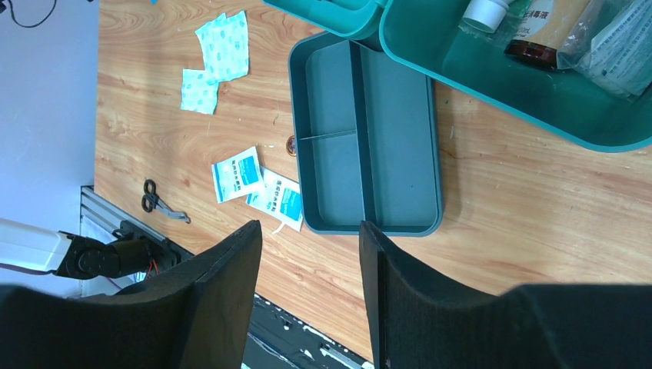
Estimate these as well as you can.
How far ahead of the fingertips is the white bottle at column 478, row 19, measured along the gripper's pointing direction?
A: 177 mm
B: 339 mm
C: 650 mm
A
Does the white bottle at column 478, row 19 appear on the right-hand side relative to the gripper?
A: No
B: Yes
B
With 80 mm more along my pointing direction, would I still be short of the brown bottle at column 550, row 17?
A: No
B: Yes
B
What side-to-side motion aligns the claw with the brown bottle at column 550, row 17?
A: 159 mm right
B: 159 mm left
A
